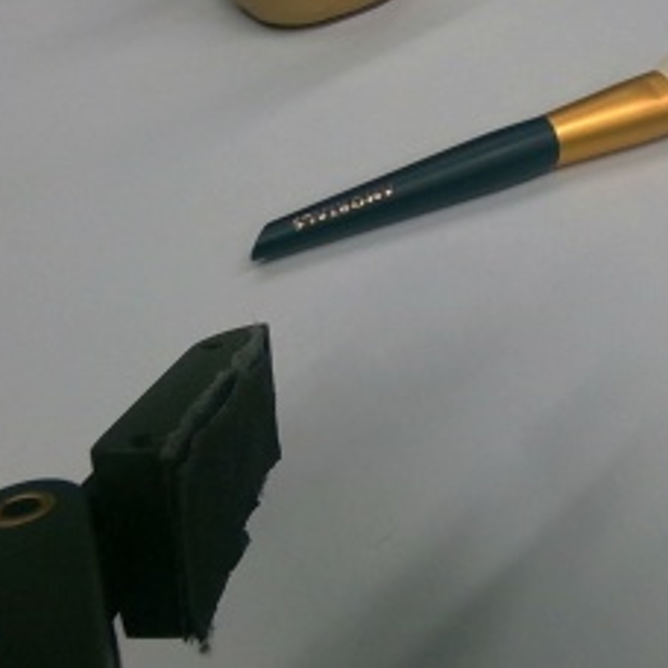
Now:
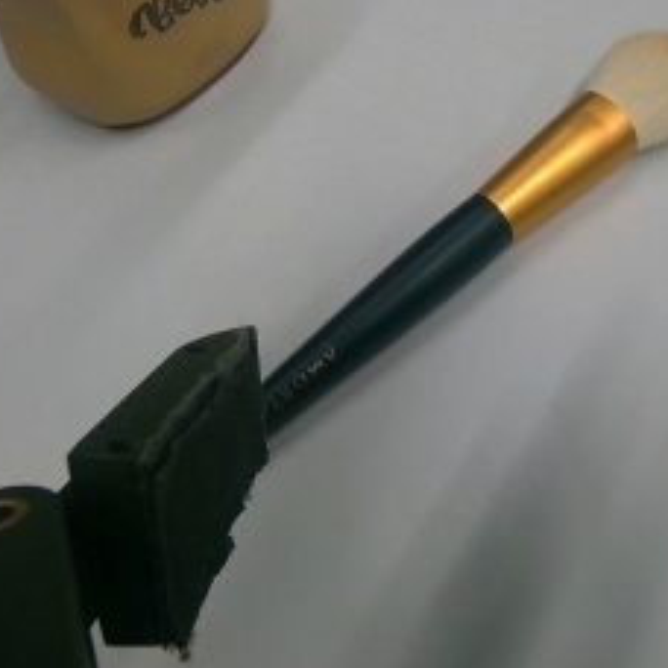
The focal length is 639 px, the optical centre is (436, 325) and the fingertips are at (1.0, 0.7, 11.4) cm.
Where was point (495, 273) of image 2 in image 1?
[538, 192]
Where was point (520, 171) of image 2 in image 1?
[581, 109]
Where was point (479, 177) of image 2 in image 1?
[547, 107]
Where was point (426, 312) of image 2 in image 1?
[473, 190]
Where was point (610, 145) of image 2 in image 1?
[660, 112]
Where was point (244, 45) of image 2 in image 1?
out of view
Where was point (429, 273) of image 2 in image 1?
[486, 159]
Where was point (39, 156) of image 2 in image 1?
[199, 34]
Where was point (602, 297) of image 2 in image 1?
[621, 228]
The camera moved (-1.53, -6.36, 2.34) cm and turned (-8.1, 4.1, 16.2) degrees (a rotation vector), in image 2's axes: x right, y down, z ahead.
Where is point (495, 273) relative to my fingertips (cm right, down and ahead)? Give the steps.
In image 1: (538, 192)
Lens distortion: small
Without the rotation = (538, 192) rotated by (8.1, -4.1, -16.2) degrees = (440, 79)
Parallax in y = 79 - 273 = -194 px
Pixels from centre = 79 - 325 = -246 px
Depth = (focal length * move down - pixels from centre * move ahead) / parallax = (639 * (-6.36) - (-246) * 2.34) / (-194) = (-4064.04 - (-575.64)) / (-194) = -3488.4 / (-194) = 18.0 cm
Right of the camera = (x - centre x) * depth / focal length = (495 - 436) * 18.0 / 639 = 1.7 cm
Down from the camera = (y - centre y) * depth / focal length = (273 - 325) * 18.0 / 639 = -1.5 cm
Offset = (right, down, depth) - fingertips = (1.7, -1.5, 18.0) - (1.0, 0.7, 11.4) = (0.7, -2.2, 6.6) cm
Would the fingertips close on that exact spot? no
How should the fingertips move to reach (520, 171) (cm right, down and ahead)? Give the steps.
In image 1: (581, 109)
Lens distortion: small
Without the rotation = (581, 109) rotated by (8.1, -4.1, -16.2) degrees = (460, -21)
Parallax in y = -21 - 171 = -192 px
Pixels from centre = -21 - 325 = -346 px
Depth = (focal length * move down - pixels from centre * move ahead) / parallax = (639 * (-6.36) - (-346) * 2.34) / (-192) = (-4064.04 - (-809.64)) / (-192) = -3254.4 / (-192) = 16.9 cm
Right of the camera = (x - centre x) * depth / focal length = (520 - 436) * 16.9 / 639 = 2.2 cm
Down from the camera = (y - centre y) * depth / focal length = (171 - 325) * 16.9 / 639 = -4.1 cm
Offset = (right, down, depth) - fingertips = (2.2, -4.1, 16.9) - (1.0, 0.7, 11.4) = (1.2, -4.8, 5.5) cm
Would the fingertips close on that exact spot? no
